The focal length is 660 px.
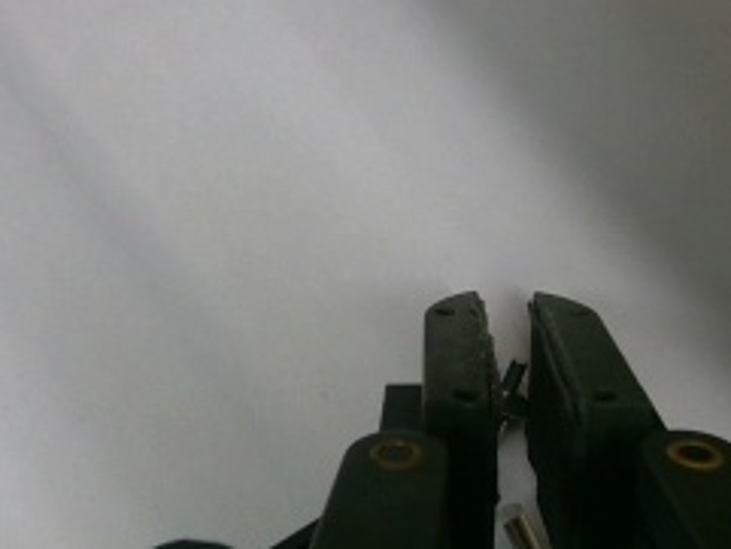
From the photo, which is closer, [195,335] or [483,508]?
[483,508]

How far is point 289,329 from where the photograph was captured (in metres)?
0.120

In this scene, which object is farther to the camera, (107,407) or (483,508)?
(107,407)

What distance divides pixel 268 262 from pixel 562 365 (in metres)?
0.062

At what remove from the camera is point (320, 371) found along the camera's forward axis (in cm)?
11.7

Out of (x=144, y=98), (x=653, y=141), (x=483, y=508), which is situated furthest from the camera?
(x=144, y=98)

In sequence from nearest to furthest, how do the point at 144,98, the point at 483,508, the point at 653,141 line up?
the point at 483,508 → the point at 653,141 → the point at 144,98

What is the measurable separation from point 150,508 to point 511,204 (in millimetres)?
83

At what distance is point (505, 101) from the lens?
119mm

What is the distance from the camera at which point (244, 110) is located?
5.11 inches

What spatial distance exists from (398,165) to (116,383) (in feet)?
0.212

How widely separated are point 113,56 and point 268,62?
0.103ft

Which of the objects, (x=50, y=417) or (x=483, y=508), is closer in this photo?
(x=483, y=508)

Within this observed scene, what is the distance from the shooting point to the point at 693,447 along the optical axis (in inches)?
2.58

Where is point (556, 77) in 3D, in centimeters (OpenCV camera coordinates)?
(3.5, -3.6, 11.8)

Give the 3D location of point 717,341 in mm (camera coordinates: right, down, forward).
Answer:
(59, 11, 103)

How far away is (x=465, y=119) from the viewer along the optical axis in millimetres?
120

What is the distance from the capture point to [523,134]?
4.62 inches

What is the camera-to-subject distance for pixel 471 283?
0.374 ft

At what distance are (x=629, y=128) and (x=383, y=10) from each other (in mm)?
51

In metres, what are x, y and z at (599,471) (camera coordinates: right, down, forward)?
(0.026, 0.022, 0.070)

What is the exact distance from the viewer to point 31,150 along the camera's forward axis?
138mm
